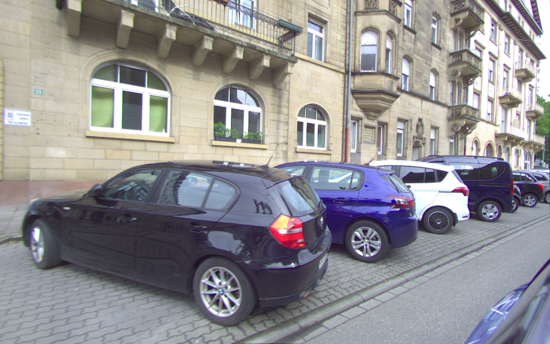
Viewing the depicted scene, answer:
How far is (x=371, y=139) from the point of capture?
15.1 m

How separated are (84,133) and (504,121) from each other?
36422 millimetres

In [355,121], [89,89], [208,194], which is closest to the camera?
[208,194]

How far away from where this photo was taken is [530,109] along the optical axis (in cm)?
3318

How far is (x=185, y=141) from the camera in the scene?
847 cm

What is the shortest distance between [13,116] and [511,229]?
12176 millimetres

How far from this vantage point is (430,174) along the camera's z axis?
7650mm

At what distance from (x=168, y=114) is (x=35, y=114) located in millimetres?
3048

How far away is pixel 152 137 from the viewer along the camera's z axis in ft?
25.7

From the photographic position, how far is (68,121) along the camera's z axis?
22.1 feet

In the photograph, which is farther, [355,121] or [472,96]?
[472,96]

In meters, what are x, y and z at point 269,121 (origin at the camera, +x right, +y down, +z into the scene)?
(-0.07, -1.63, 10.29)

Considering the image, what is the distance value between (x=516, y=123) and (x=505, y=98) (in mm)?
5052

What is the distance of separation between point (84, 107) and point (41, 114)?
2.86 feet

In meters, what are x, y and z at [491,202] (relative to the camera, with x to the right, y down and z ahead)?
(6.30, 0.94, 8.14)

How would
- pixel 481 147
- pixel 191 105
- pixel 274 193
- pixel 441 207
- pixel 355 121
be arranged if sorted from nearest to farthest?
pixel 274 193
pixel 441 207
pixel 191 105
pixel 355 121
pixel 481 147

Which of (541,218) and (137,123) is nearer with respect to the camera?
(137,123)

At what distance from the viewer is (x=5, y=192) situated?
6.42m

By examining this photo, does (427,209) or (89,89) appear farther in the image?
(89,89)

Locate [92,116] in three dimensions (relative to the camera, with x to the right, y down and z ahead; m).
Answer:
(-4.65, -1.30, 7.37)

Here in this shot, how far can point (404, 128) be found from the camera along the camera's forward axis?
1717 centimetres

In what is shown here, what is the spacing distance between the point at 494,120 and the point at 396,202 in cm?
2870

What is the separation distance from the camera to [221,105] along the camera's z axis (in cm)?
943
